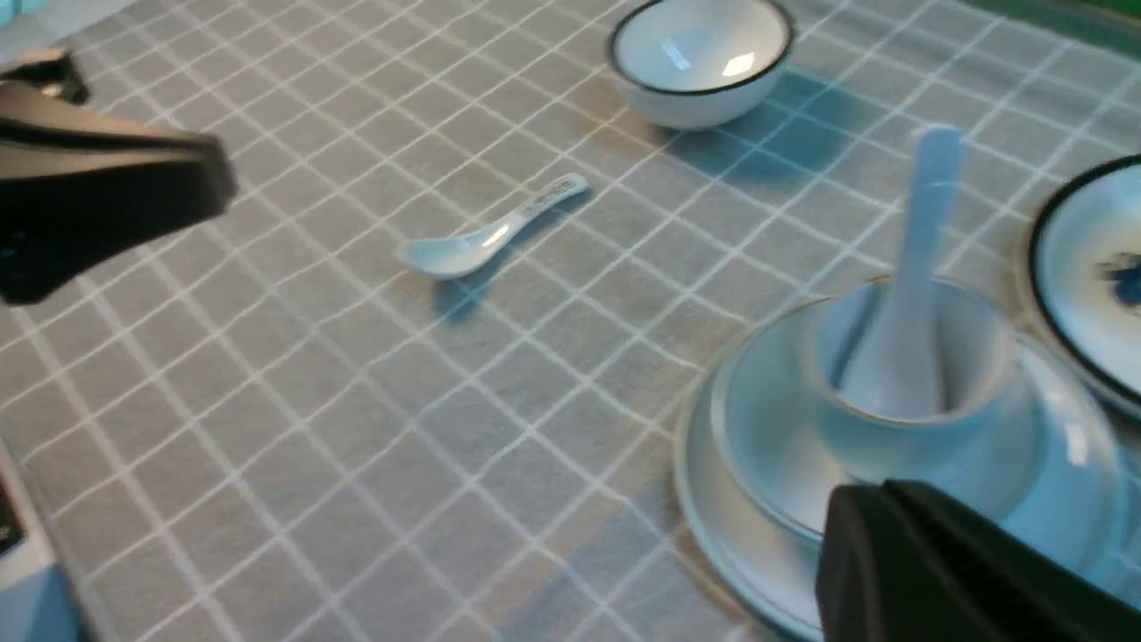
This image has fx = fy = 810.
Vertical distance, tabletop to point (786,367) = 1.1 inches.
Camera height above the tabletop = 13.7 inches.
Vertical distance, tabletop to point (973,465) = 1.7 inches.
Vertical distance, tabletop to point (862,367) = 2.4 inches.
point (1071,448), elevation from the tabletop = 0.6 inches.
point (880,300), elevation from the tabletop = 3.3 inches.
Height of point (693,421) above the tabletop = 0.7 inches.
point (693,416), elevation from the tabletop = 0.7 inches.
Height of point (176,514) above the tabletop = 0.0 inches.
